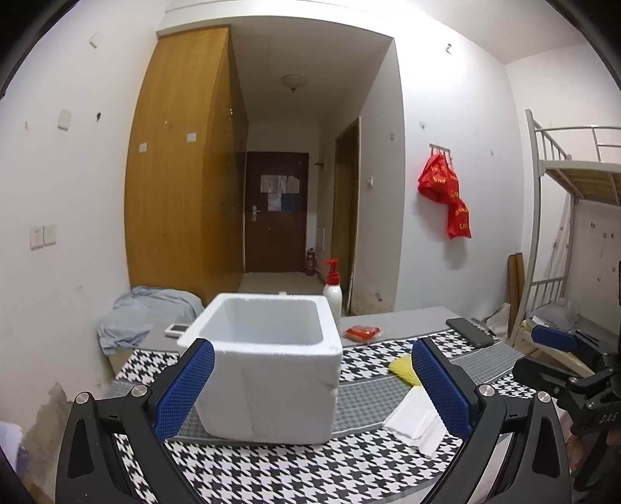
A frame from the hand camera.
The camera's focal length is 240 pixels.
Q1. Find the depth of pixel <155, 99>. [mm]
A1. About 1032 millimetres

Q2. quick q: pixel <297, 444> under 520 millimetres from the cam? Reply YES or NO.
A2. YES

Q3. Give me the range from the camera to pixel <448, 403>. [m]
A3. About 0.070 metres

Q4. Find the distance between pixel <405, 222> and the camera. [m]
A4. About 1.453 metres

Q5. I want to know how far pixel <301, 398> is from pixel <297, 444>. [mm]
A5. About 100 millimetres

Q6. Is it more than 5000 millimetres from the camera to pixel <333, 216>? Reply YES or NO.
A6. NO

